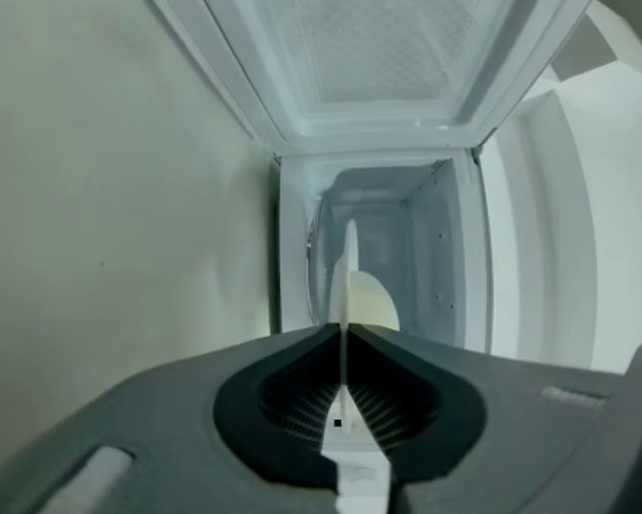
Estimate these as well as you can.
Can you tell how far pixel 145,166 is from the camera? Measure in meters. Format: JSON Answer: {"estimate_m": 0.097}
How far from pixel 369,270 is pixel 145,166? Measure in meters. Format: JSON Answer: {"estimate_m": 0.445}
What's the spatial distance between pixel 180,86 and pixel 365,234? Measure in meters. Format: JSON Answer: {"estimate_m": 0.430}
